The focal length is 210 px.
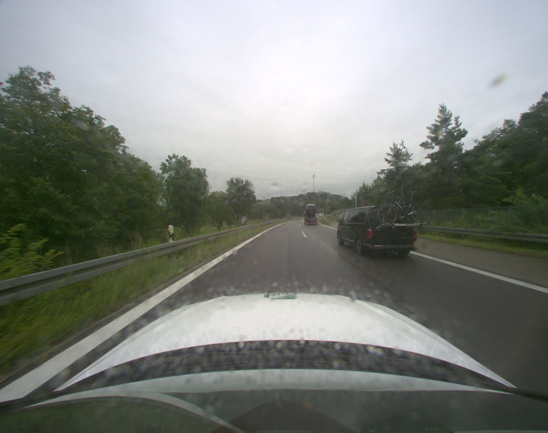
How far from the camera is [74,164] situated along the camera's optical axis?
7370 mm

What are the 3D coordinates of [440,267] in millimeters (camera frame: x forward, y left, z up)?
(6071, -4806, -1528)

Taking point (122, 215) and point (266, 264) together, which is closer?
point (266, 264)

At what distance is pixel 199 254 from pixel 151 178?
37609 millimetres

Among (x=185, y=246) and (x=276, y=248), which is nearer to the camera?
(x=185, y=246)

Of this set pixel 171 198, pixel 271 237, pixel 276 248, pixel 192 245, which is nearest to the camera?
pixel 192 245

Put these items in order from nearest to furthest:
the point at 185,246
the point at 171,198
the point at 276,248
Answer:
1. the point at 185,246
2. the point at 276,248
3. the point at 171,198

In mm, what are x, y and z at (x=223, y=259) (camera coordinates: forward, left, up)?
(7336, 1959, -1552)

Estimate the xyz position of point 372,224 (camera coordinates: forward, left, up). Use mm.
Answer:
(6886, -3177, -293)

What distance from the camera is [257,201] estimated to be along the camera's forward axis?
39.7 meters

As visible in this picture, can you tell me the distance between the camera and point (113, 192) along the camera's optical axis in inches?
399

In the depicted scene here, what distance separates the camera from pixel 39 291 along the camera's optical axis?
113 inches

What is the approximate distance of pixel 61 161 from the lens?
7324 mm

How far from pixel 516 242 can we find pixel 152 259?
14.2 meters

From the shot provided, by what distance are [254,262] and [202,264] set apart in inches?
65.8

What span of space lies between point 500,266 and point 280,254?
6777 millimetres

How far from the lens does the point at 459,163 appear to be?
1923cm

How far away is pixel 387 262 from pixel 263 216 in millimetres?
27353

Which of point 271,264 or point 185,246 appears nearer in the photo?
point 271,264

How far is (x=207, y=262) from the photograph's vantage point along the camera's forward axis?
6.85m

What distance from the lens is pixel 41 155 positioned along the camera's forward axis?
26.1 ft

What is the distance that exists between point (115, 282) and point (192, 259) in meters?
2.87

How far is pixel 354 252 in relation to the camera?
8.58 metres
